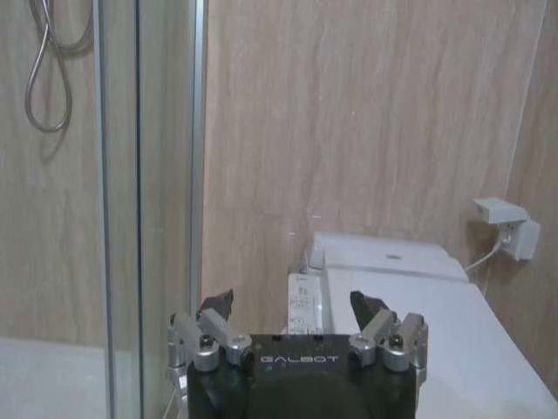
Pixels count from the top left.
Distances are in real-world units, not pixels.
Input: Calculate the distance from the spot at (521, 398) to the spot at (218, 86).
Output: Around 97.4 cm
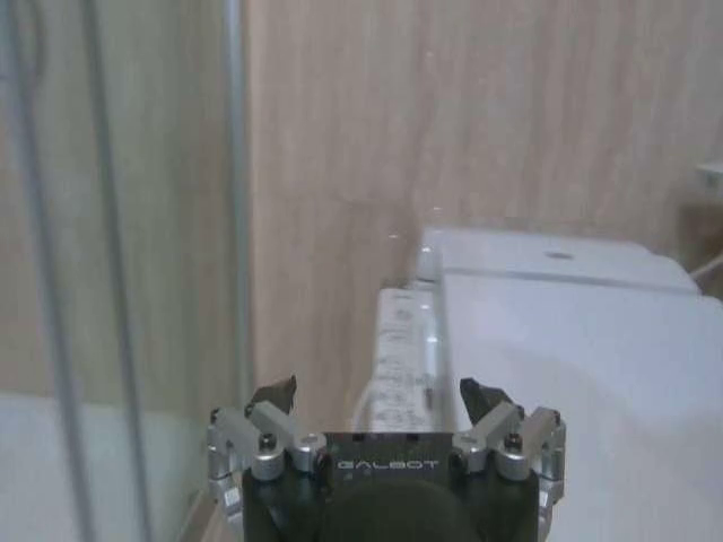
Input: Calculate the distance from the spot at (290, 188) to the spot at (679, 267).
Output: Around 72.3 cm
